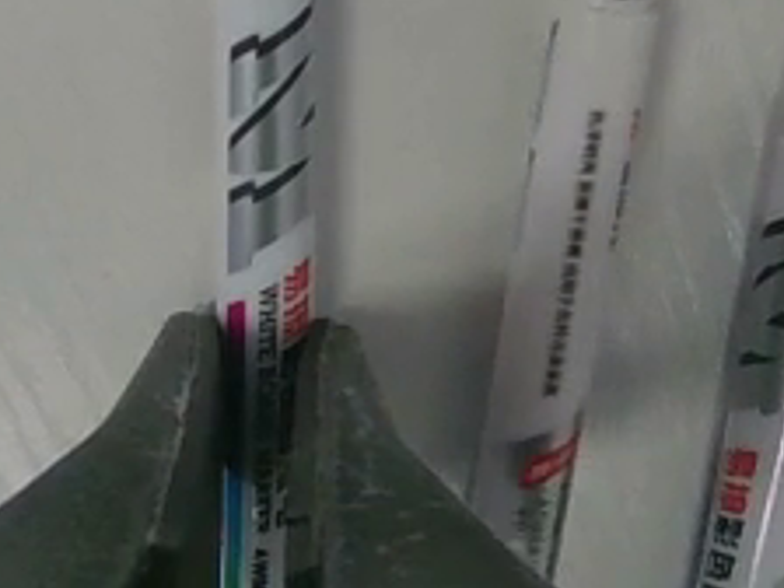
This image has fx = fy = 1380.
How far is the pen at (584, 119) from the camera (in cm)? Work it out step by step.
Actual size: about 1.0 cm
Edges: (538, 111), (635, 128)
Size in pixels = sqrt((635 - 538)^2 + (128 - 111)^2) = 98 px
Distance from the camera = focal length * actual size / size in pixels = 1380 * 1.0 / 98 = 14.1 cm
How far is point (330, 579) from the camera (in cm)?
7.9
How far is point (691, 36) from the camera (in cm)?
13.8
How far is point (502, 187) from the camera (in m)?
0.14
